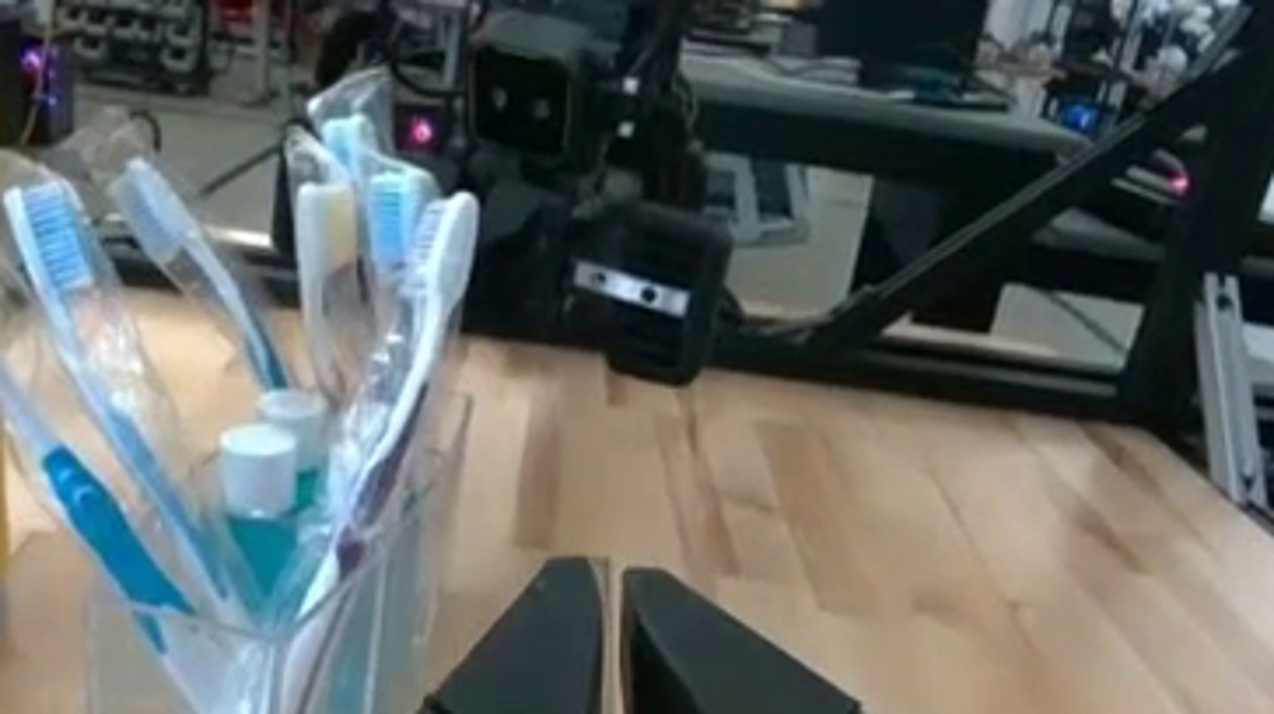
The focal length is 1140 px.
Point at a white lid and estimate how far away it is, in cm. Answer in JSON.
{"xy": [260, 442], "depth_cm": 35.2}
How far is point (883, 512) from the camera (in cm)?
60.9
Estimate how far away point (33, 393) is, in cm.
29.9
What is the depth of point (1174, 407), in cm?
76.3
